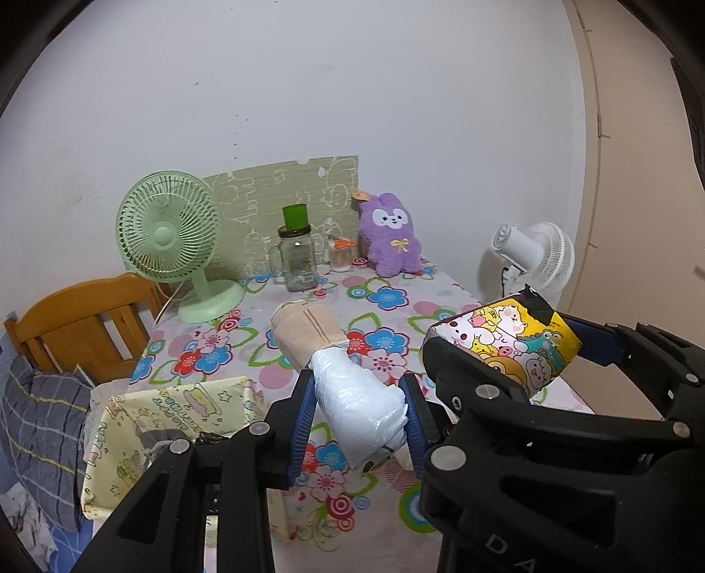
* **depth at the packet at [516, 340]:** 10.5 cm
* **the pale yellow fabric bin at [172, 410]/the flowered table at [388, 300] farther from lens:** the flowered table
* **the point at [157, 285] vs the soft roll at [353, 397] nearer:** the soft roll at [353, 397]
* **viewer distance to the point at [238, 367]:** 40.1 cm
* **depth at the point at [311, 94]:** 49.5 cm
